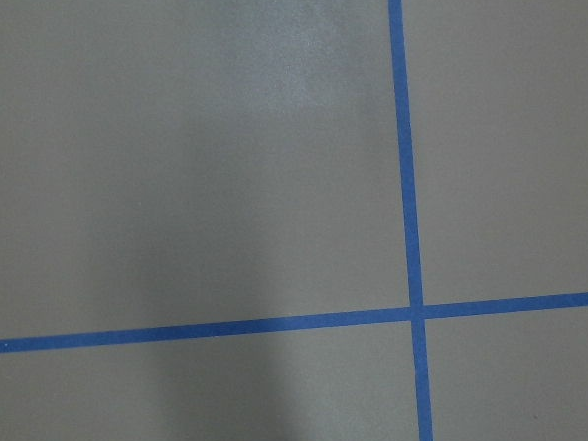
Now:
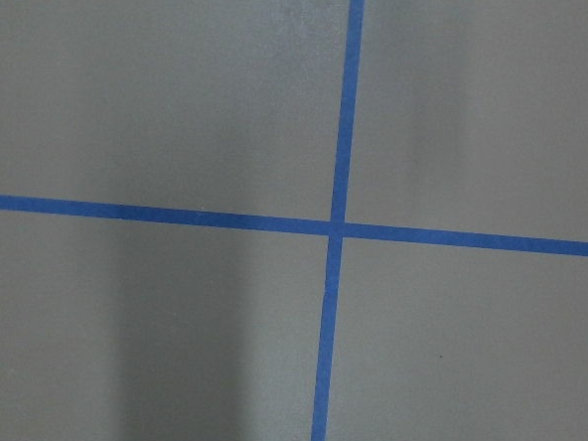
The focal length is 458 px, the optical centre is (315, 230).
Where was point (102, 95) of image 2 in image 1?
[182, 225]
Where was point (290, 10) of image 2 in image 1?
[341, 119]
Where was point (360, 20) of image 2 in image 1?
[406, 117]
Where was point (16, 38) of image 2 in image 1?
[97, 186]
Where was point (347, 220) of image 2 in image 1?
[426, 303]
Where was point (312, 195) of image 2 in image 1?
[388, 284]
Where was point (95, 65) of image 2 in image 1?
[172, 198]
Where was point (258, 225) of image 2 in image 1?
[343, 321]
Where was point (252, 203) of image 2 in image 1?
[334, 300]
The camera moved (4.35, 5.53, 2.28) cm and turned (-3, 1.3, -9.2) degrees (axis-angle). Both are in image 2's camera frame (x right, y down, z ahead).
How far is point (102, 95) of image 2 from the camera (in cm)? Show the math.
Match in image 1: (182, 225)
Lens distortion: small
With the camera's turn undone = (182, 225) rotated by (3, -1.3, 9.2) degrees = (175, 179)
Parallax in y = 179 - 95 = 84 px
Pixels from centre = 179 - 230 = -51 px
Depth = (focal length · move down - pixels from centre · move ahead) / parallax = (458 · 5.53 - (-51) · 2.28) / 84 = (2532.74 - (-116.28)) / 84 = 2649.02 / 84 = 31.5 cm
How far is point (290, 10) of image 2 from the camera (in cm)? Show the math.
Match in image 1: (341, 119)
Lens distortion: small
With the camera's turn undone = (341, 119) rotated by (3, -1.3, 9.2) degrees = (350, 98)
Parallax in y = 98 - 10 = 88 px
Pixels from centre = 98 - 230 = -132 px
Depth = (focal length · move down - pixels from centre · move ahead) / parallax = (458 · 5.53 - (-132) · 2.28) / 88 = (2532.74 - (-300.96)) / 88 = 2833.7 / 88 = 32.2 cm
